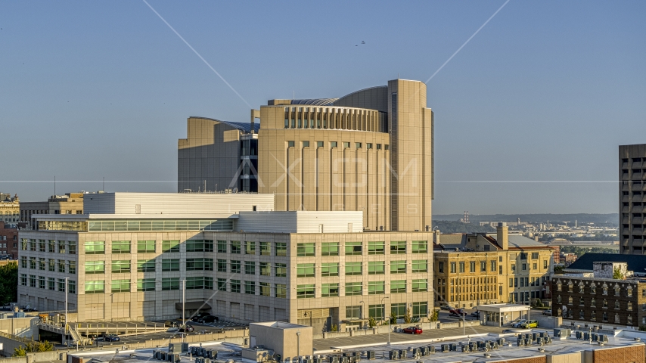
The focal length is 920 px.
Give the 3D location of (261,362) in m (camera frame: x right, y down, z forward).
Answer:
(-5.01, 14.74, 74.75)

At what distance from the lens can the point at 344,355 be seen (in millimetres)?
76812

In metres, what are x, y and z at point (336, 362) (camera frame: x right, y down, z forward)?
(1.07, 14.58, 73.94)

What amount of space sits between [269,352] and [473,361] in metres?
17.1

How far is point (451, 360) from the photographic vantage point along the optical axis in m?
77.8

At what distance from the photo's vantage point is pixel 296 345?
78.2 m

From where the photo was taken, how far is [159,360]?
77.0 m

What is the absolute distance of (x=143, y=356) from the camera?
7969 cm

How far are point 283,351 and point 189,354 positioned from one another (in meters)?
8.47

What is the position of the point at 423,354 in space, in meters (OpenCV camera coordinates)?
(8.71, 15.02, 79.88)

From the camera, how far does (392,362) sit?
76.5m

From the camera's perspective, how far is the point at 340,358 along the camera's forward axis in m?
74.9

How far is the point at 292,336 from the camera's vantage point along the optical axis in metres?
78.2

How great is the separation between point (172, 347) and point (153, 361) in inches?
145

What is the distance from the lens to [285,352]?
77.8m

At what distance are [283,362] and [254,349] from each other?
2.83 meters
